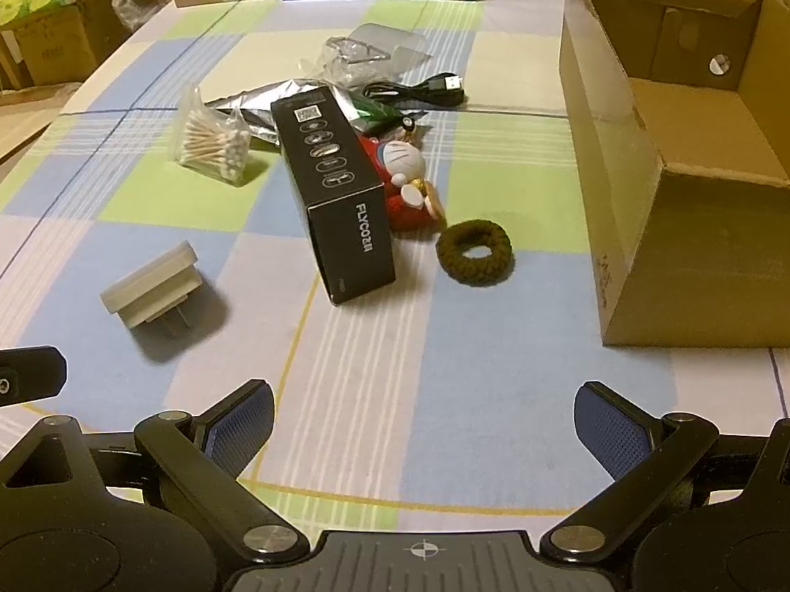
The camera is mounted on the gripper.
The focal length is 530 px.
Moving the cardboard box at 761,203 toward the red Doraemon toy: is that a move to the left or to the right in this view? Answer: Left
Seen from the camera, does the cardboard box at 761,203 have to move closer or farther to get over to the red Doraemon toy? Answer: Farther
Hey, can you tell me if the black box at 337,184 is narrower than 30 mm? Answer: No
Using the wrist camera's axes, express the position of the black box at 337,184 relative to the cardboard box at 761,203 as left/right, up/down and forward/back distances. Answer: Left by 195 mm; up by 15 mm; forward by 75 mm
